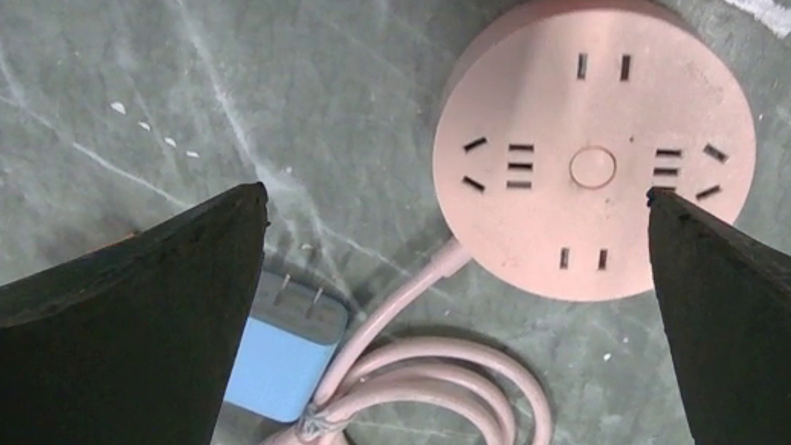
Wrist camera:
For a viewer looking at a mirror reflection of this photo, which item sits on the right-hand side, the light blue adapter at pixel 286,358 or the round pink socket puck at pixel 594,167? the light blue adapter
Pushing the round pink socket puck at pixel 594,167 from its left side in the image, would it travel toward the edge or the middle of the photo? the edge
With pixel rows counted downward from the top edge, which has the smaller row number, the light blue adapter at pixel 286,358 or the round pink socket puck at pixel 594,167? the round pink socket puck
